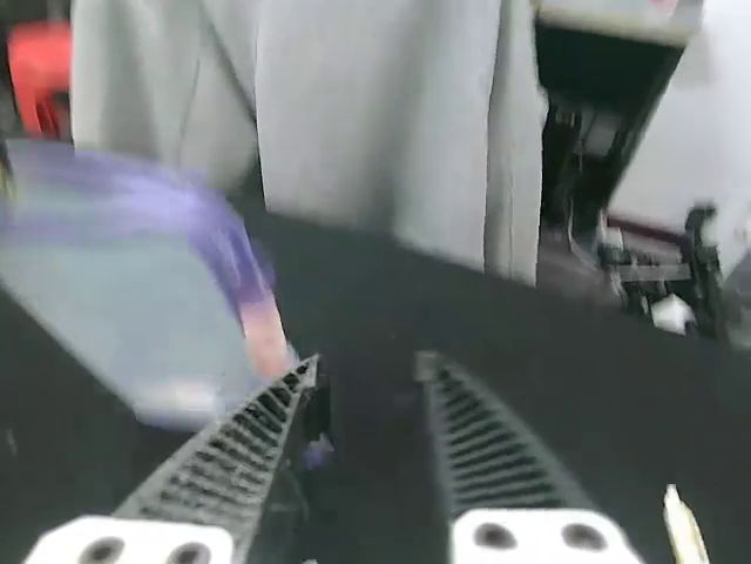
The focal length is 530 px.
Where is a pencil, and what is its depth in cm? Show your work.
Pixel: (682, 522)
Edges: (668, 531), (696, 521)
Size in the image = √((696 - 668)² + (531 - 521)²) = 30 px
True size ≈ 1.9 cm
Depth = focal length × true size / size in the image = 530 × 1.9 / 30 = 33.6 cm
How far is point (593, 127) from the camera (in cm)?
143.2
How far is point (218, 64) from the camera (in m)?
0.641
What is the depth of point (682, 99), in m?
1.312
